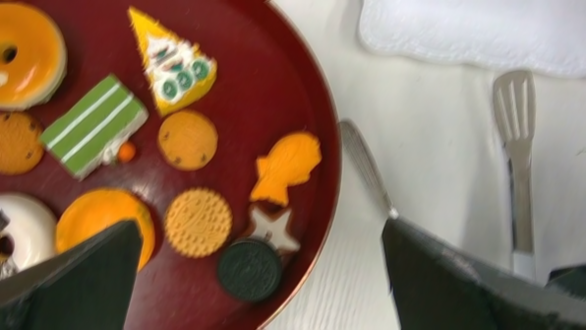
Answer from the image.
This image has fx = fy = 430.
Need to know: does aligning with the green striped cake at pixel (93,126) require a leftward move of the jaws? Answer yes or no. yes
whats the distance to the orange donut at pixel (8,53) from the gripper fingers ~23.7 centimeters
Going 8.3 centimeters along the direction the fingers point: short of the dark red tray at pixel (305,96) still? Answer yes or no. yes
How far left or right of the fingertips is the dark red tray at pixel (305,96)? right by 3.3 centimeters
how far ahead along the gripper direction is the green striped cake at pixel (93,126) ~12.1 centimeters
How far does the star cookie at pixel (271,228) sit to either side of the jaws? right by 0.7 centimeters
